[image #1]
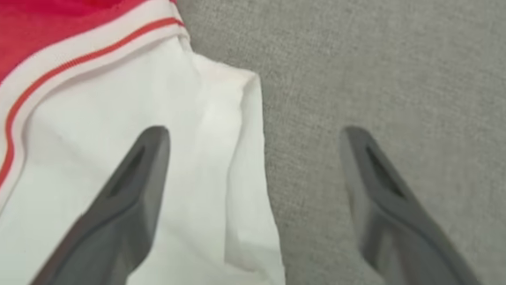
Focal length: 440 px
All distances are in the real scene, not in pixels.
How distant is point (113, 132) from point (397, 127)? Around 13.4 cm.
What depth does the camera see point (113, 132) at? Around 18.2 cm.
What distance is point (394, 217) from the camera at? Around 8.2 cm.
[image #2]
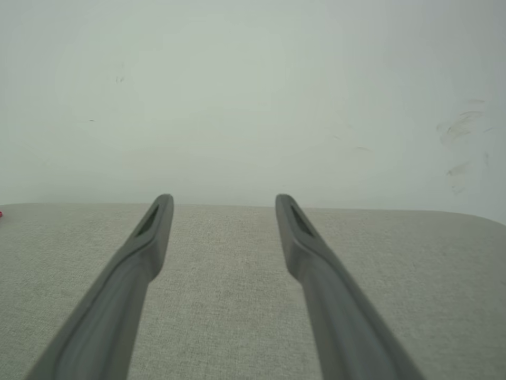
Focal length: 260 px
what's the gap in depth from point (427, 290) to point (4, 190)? Around 44.3 cm.
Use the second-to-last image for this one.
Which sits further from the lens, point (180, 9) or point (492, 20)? Point (492, 20).
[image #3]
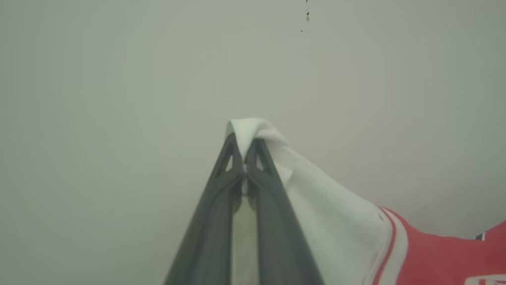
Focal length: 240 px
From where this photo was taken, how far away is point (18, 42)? Around 23.0 cm.
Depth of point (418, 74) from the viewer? Around 32.1 cm.
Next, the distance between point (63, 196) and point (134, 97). Around 13.4 cm.
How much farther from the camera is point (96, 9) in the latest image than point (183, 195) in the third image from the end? 5.9 cm.
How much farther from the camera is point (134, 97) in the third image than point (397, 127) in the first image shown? 4.9 cm.
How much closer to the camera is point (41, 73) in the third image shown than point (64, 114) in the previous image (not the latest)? 38.3 cm.
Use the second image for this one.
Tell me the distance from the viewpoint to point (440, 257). Around 35.1 cm.
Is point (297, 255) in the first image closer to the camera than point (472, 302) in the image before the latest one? Yes.
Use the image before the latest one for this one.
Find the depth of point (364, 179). Around 62.1 cm.
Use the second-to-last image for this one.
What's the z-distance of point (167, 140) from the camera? Around 62.7 cm.
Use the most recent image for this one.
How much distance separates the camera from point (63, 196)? Around 26.7 cm.
